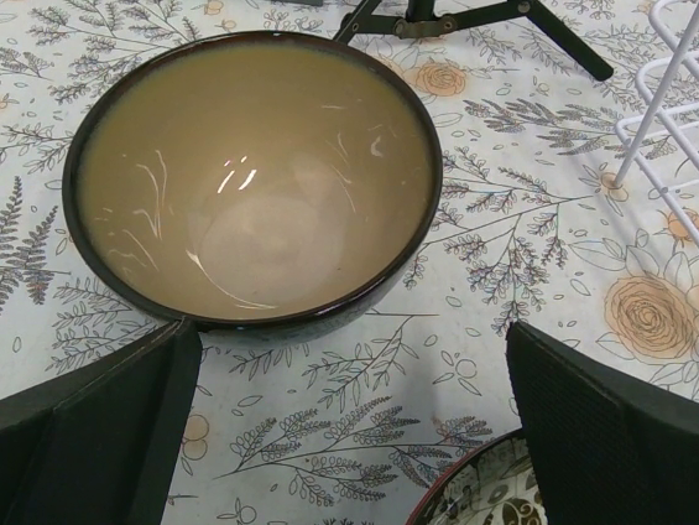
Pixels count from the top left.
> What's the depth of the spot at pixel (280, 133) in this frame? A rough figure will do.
Its depth is about 21cm.
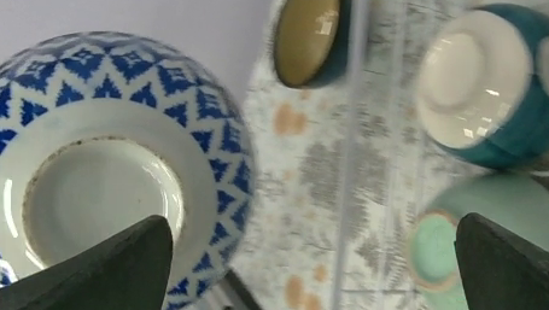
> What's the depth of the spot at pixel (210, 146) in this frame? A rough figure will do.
Its depth is about 18cm.
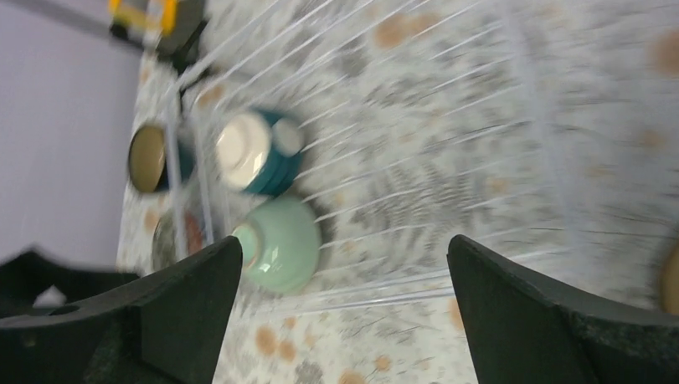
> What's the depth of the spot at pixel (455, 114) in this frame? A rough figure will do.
Its depth is about 36cm.
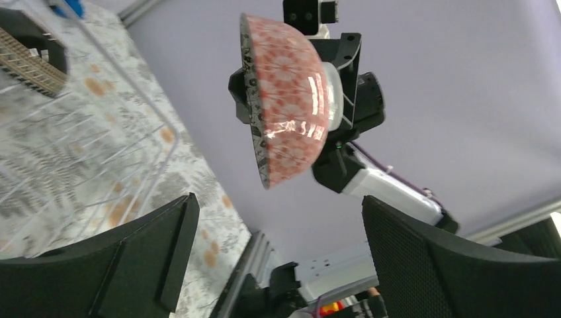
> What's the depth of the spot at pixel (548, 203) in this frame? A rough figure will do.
Its depth is about 77cm.
